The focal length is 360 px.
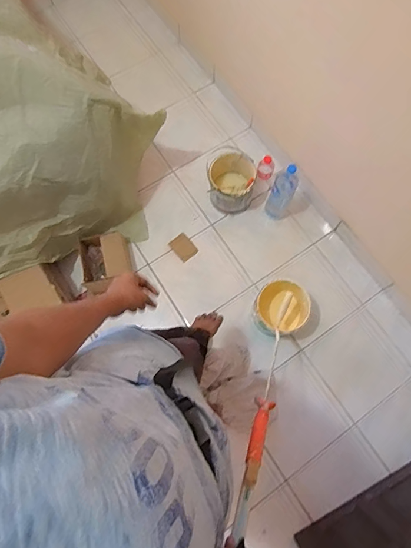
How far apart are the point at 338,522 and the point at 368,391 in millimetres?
443

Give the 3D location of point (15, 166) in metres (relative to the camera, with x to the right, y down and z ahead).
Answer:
(-0.534, -0.308, 1.034)

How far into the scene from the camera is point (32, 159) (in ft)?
3.442

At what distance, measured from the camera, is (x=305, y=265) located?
5.099 ft

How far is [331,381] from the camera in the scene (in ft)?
4.640

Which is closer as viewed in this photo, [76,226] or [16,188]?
[16,188]

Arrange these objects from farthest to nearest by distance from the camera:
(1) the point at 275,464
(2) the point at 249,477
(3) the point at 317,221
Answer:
(3) the point at 317,221 > (1) the point at 275,464 > (2) the point at 249,477

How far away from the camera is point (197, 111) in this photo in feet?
6.015

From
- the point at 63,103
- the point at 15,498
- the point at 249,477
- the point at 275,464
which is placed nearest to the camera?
the point at 15,498

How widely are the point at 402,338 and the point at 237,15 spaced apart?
5.916 ft

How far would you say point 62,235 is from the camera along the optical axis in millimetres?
1362

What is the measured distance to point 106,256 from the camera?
1.429 m

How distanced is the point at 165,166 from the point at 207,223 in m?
0.337

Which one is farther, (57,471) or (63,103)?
(63,103)

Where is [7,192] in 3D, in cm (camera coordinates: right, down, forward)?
(-56.7, -23.8, 106.3)

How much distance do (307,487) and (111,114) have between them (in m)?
1.415

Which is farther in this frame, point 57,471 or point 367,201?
point 367,201

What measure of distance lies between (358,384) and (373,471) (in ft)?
0.949

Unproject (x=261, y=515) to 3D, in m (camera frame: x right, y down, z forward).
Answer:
(0.193, 0.819, 1.290)

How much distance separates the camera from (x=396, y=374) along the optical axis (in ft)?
4.538

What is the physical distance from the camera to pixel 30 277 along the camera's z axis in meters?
1.288

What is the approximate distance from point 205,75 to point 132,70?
0.393m

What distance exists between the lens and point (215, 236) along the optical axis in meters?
1.540
